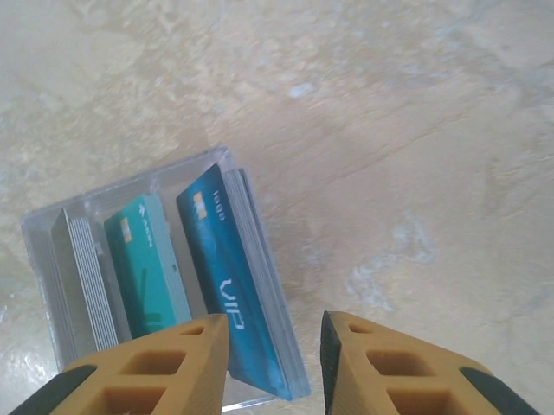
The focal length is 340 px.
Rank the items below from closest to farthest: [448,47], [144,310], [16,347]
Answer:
[144,310] → [16,347] → [448,47]

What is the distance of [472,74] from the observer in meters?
0.21

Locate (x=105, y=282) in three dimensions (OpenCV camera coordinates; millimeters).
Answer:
(-74, 34, 148)

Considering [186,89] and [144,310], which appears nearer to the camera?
[144,310]

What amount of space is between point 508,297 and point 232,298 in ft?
0.55

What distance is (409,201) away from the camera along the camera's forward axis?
0.20 m

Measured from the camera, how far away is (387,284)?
0.20 meters

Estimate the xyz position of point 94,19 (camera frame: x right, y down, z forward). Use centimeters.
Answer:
(-11.3, -11.7, 21.2)

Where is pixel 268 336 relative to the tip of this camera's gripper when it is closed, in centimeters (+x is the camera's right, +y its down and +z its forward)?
(-0.3, 1.3, 2.8)

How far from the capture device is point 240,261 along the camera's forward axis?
12.7 cm

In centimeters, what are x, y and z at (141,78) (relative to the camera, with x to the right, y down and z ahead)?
(-8.2, -7.8, 20.8)

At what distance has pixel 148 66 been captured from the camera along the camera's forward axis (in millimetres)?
209

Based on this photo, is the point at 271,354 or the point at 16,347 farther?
the point at 16,347

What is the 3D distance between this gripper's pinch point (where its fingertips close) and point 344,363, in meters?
0.03

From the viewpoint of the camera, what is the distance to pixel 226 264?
136 millimetres

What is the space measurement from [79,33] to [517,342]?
1.060 feet

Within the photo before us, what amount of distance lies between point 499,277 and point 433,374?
0.17 metres

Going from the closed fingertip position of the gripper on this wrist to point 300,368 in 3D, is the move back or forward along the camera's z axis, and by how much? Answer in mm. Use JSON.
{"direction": "forward", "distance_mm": 26}

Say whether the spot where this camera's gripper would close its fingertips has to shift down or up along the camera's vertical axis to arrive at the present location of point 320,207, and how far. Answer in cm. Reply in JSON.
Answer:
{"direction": "up", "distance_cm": 3.3}

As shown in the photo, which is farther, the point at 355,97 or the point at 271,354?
the point at 355,97

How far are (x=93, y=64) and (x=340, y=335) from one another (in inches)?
8.52

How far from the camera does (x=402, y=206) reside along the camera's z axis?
0.668ft

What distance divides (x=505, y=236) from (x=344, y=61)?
14.5 cm

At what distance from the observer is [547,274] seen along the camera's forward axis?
201 mm

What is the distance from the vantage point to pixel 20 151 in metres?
0.20

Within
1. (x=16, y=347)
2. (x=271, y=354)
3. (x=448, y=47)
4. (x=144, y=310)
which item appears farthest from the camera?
(x=448, y=47)
